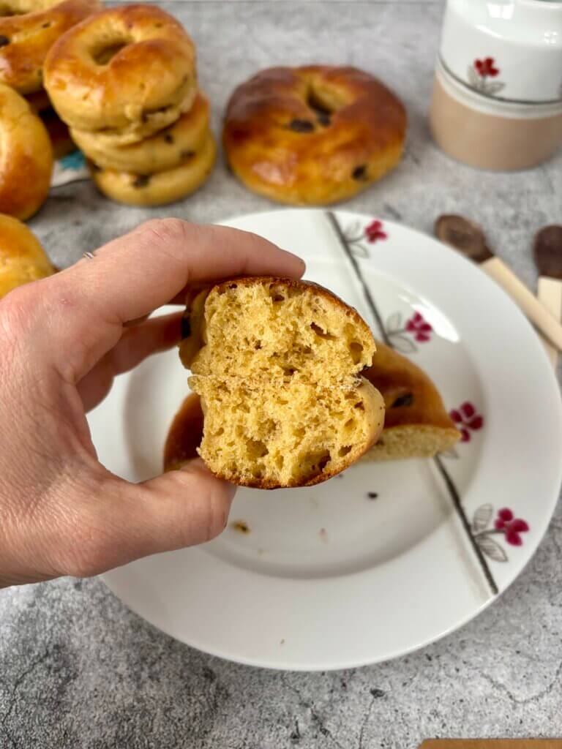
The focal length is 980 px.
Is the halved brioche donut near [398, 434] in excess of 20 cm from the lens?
Yes.
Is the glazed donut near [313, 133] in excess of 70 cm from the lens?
No.
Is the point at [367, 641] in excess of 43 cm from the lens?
No.
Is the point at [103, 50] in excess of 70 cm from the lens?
No.
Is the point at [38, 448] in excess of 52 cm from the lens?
No.
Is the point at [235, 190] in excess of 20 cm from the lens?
Yes.
